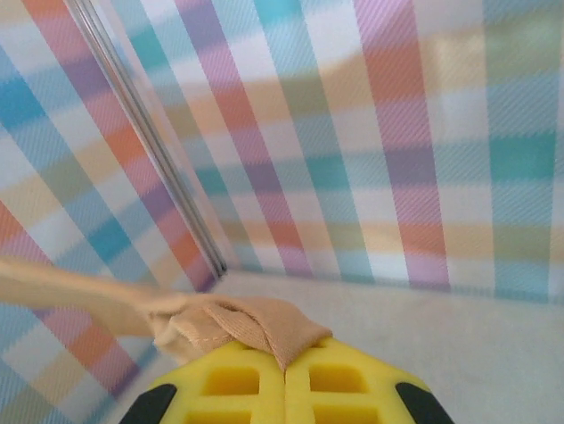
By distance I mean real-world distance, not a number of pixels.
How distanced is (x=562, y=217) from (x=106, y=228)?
94.5 cm

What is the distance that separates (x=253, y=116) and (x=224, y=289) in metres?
0.518

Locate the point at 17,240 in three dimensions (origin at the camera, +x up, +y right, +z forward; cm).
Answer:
(-5.8, -53.4, 69.4)

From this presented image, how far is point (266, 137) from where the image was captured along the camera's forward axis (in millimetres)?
785

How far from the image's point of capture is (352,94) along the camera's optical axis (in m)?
0.641

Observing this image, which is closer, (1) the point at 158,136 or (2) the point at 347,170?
(2) the point at 347,170

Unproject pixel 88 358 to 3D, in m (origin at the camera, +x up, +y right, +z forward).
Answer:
(-0.343, -0.454, 0.808)

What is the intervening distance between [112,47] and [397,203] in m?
0.758

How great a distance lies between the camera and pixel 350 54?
603 millimetres

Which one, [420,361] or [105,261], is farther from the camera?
[105,261]

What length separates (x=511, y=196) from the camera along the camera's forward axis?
0.613m

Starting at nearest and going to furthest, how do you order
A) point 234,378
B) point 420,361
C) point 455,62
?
1. point 234,378
2. point 455,62
3. point 420,361

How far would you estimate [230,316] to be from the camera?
0.088 meters

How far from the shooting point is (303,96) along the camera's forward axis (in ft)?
2.256

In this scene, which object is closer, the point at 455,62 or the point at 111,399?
the point at 455,62

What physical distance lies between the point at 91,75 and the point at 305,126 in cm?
53.1

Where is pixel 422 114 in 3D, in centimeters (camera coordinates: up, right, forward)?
(16.8, 24.3, 60.5)

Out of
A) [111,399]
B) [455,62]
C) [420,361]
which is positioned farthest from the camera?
[111,399]

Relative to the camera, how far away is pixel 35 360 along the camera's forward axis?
28.17 inches

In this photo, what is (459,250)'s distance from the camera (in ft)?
2.368

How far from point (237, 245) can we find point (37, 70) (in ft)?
2.121

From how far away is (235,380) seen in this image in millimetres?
72

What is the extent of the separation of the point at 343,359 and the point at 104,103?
0.947m
